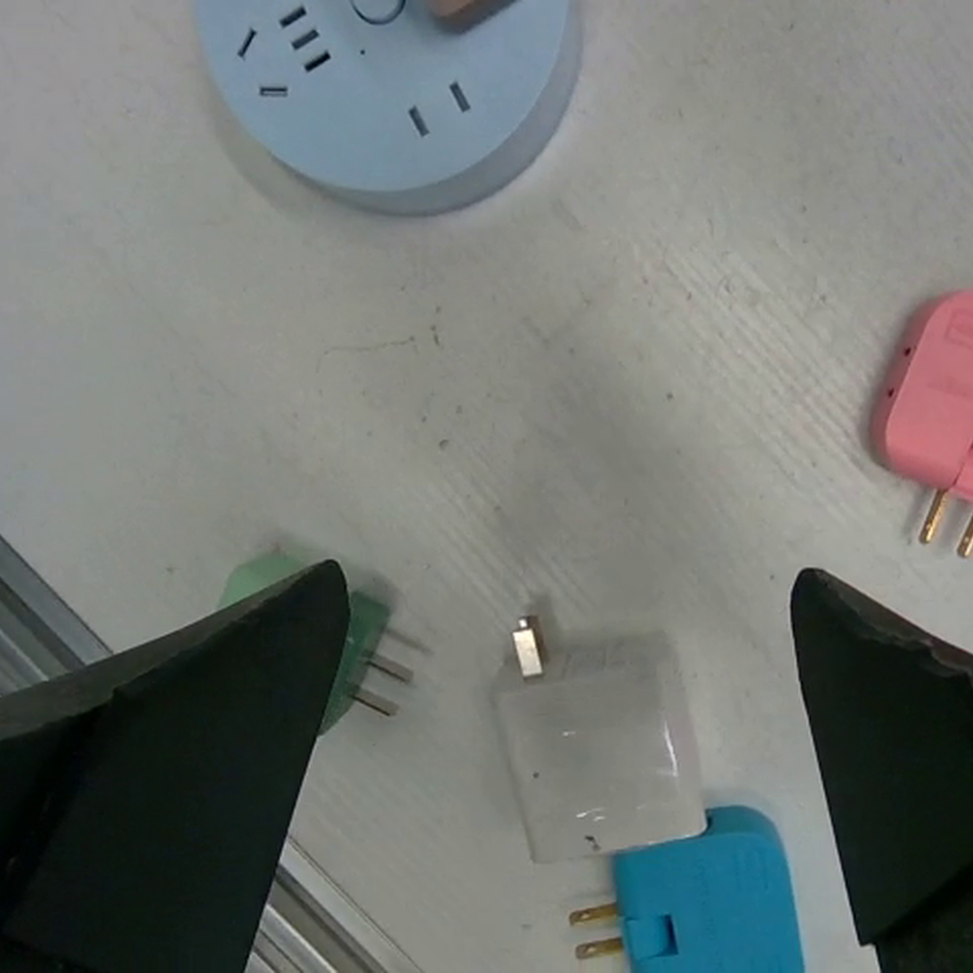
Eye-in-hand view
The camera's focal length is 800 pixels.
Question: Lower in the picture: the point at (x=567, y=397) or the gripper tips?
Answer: In the picture, the gripper tips appear lower than the point at (x=567, y=397).

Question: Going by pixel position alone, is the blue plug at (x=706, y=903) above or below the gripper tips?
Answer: In the picture, the blue plug at (x=706, y=903) is below the gripper tips.

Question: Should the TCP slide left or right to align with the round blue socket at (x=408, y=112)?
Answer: Going by the photo, left.

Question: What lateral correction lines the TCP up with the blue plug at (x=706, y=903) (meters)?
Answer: Estimate: 0.040 meters to the right.

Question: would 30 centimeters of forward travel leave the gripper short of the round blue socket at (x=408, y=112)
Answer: Nope

